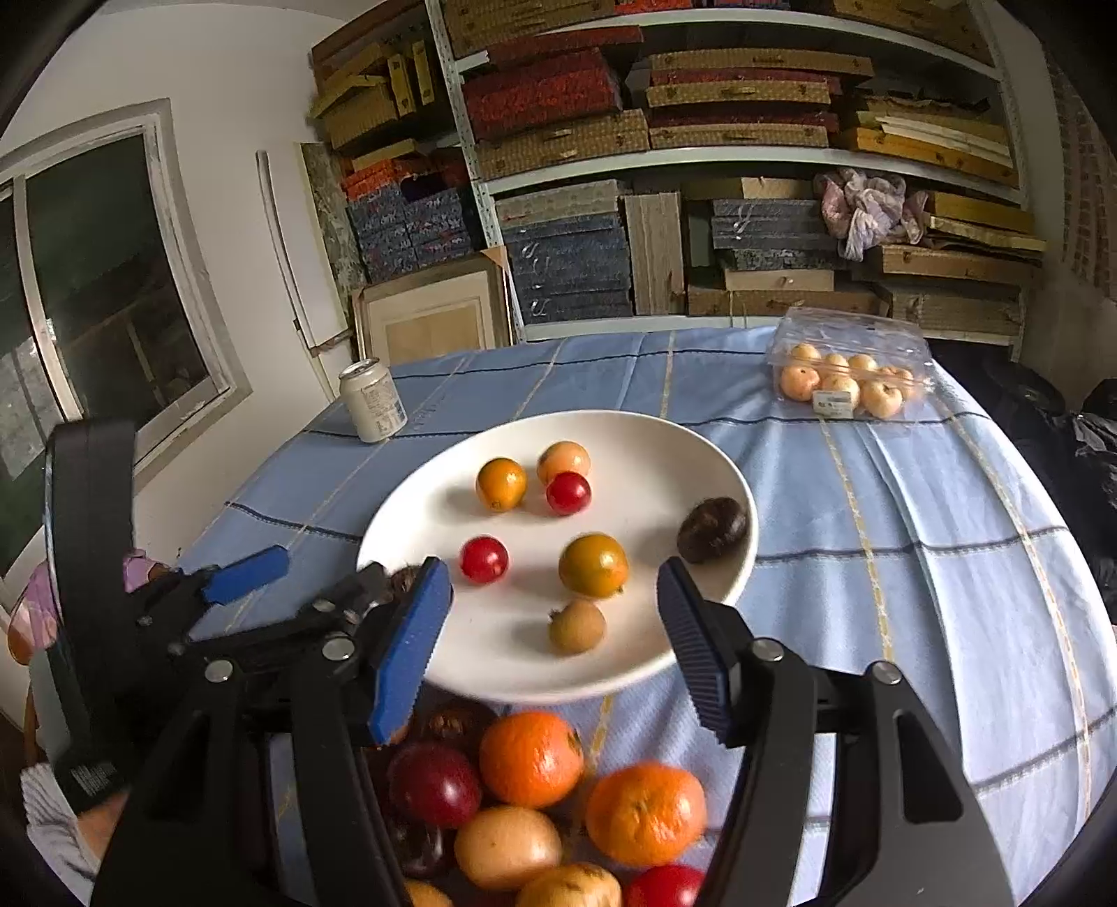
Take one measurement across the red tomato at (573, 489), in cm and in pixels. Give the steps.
Physical span ~ 3.0 cm
Edge pixels: (548, 502), (588, 483)
Span in pixels = sqrt((588 - 548)**2 + (502 - 483)**2) = 44 px
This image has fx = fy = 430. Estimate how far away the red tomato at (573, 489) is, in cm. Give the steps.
Distance from the camera = focal length * physical span / span in pixels = 430 * 3.0 / 44 = 29.3 cm
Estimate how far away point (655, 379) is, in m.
0.46
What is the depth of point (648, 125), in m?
0.92
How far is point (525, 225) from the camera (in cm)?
121.7
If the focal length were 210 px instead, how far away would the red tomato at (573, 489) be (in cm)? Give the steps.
Distance from the camera = focal length * physical span / span in pixels = 210 * 3.0 / 44 = 14.3 cm
